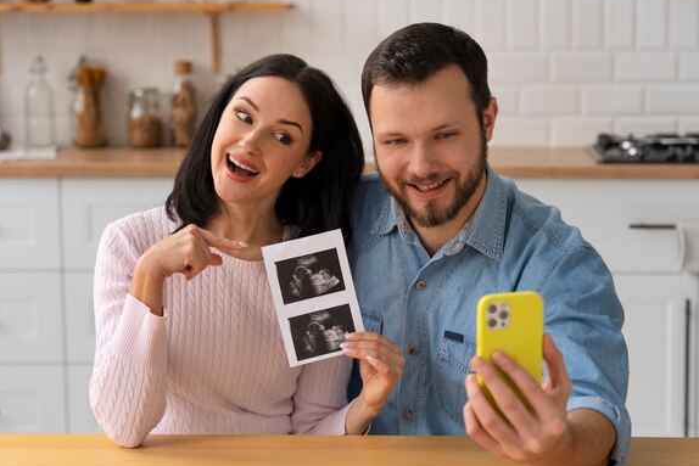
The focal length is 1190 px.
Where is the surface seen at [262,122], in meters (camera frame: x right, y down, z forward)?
(-0.16, -0.20, 2.18)

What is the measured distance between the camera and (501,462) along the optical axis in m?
1.72

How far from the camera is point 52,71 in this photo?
14.6ft

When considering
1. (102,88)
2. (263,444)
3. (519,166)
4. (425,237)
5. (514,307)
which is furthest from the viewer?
(102,88)

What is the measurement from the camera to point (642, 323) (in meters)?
3.77

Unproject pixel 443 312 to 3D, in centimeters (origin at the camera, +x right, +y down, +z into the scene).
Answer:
(17, 14, 210)

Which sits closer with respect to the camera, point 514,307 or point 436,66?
point 514,307

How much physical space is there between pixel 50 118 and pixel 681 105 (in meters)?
2.32

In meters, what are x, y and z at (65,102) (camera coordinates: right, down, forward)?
(-1.07, -0.49, 4.47)

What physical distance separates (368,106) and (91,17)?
2.61m

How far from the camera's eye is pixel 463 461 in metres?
1.72

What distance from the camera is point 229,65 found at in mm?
4425

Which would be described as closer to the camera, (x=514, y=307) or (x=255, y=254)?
(x=514, y=307)

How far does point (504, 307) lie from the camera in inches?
57.6

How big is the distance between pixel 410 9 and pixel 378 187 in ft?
7.01

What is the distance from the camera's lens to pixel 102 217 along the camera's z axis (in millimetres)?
3828

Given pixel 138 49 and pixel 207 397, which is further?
pixel 138 49

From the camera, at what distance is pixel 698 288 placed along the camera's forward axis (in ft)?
12.2

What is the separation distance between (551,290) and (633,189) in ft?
6.16

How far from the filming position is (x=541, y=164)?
376 centimetres

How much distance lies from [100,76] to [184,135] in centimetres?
39

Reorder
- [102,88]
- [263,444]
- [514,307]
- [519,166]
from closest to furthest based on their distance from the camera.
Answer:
[514,307] → [263,444] → [519,166] → [102,88]

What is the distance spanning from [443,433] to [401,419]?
3.2 inches
